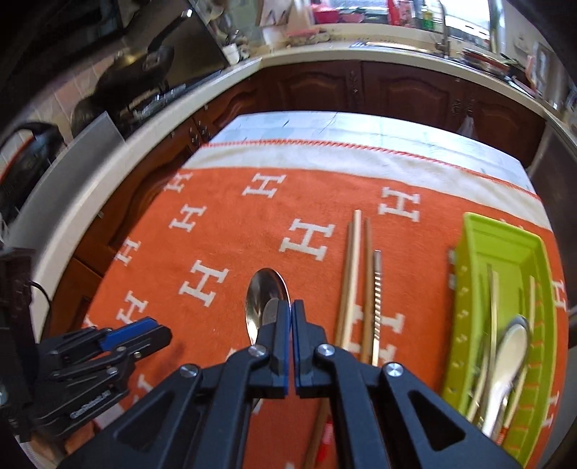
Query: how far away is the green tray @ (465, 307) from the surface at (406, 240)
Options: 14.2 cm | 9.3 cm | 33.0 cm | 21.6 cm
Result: 9.3 cm
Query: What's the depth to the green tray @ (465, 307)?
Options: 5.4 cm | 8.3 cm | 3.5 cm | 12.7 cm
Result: 12.7 cm
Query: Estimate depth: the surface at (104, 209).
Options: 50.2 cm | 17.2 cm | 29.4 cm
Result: 29.4 cm
